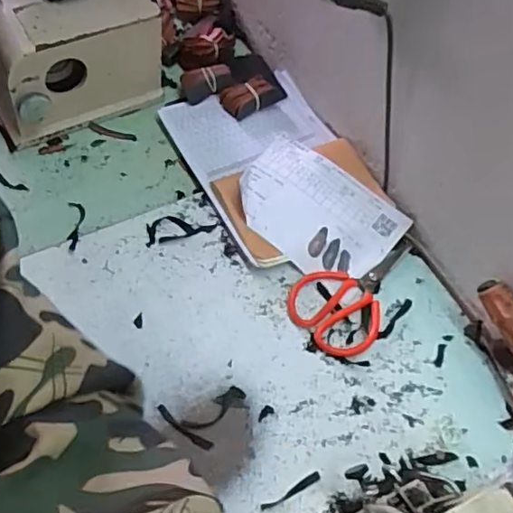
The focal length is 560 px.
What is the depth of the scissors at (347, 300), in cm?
69.9
